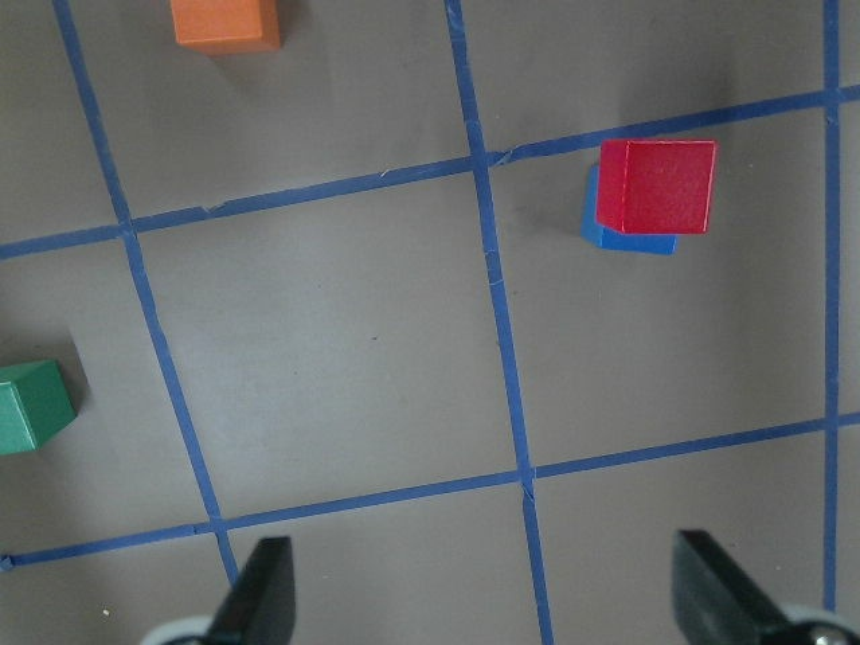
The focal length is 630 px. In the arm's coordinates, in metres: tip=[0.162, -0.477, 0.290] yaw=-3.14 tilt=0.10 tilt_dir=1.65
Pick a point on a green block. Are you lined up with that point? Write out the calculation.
Green block: at (36, 410)
Spot straight below the gripper: (446, 316)
Gap right in the picture ~ -0.281 m
Gap up in the picture ~ -0.052 m
Picture right, in the arm's axes = (cos(yaw), sin(yaw)) = (cos(-3.14), sin(-3.14)) = (-1.000, -0.002)
Picture up, in the arm's axes = (-sin(yaw), cos(yaw)) = (0.002, -1.000)
Move = gap right * picture right + gap up * picture up = -0.281 * (-1.000, -0.002) + (-0.052) * (0.002, -1.000) = (0.281, 0.053) m
Target = tip + move = (0.162, -0.477) + (0.281, 0.053) = (0.443, -0.424) m
Distance to move = sqrt(0.281**2 + 0.053**2) = 0.286 m
Lined up (within 0.02 m)? 0.286 >= 0.02, so no
